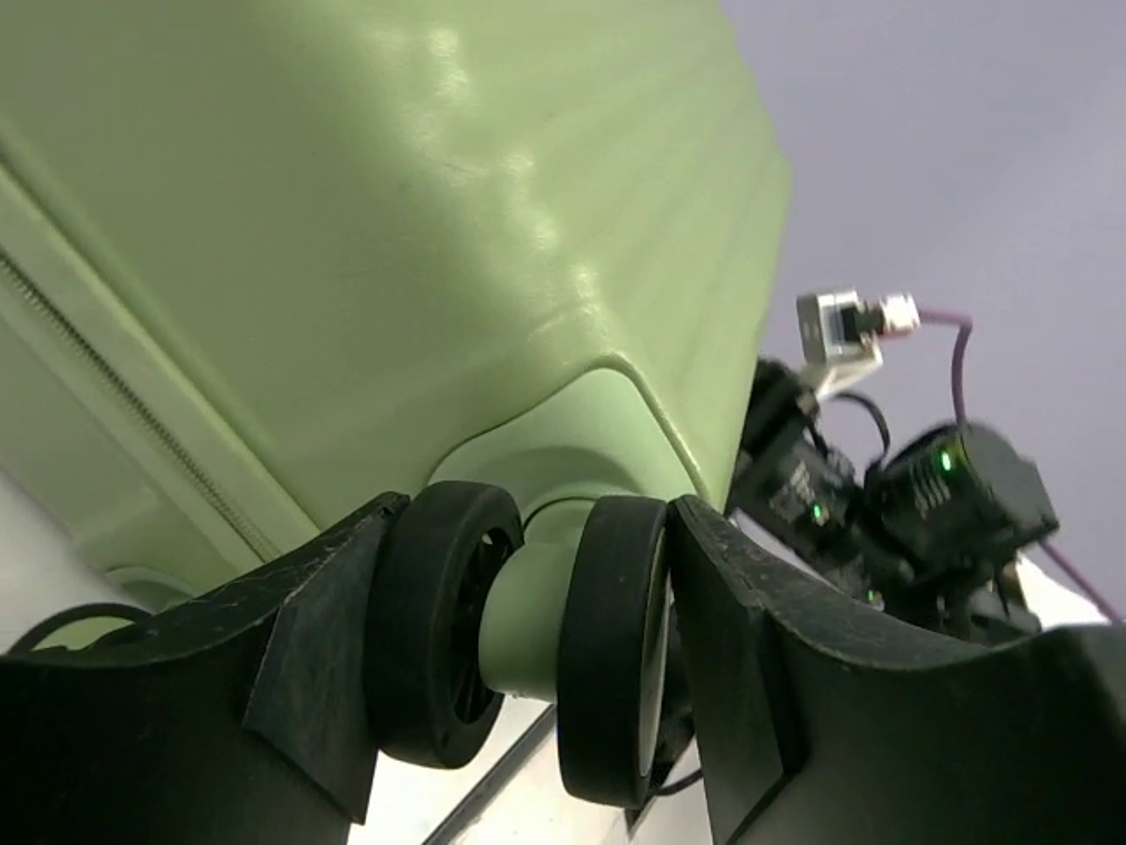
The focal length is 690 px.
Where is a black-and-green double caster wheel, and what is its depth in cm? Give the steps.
Position in the image: (607, 643)
Edge pixels: (596, 802), (629, 497)
Size in the image = √((629 - 596)² + (802 - 497)²) = 307 px
Actual size ≈ 5.1 cm
Depth = focal length × actual size / size in the image = 690 × 5.1 / 307 = 11.5 cm
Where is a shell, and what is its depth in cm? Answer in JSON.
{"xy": [387, 229], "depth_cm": 14.9}
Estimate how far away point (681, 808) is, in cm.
56.6
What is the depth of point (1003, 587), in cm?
39.8
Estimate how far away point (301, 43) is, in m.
0.135
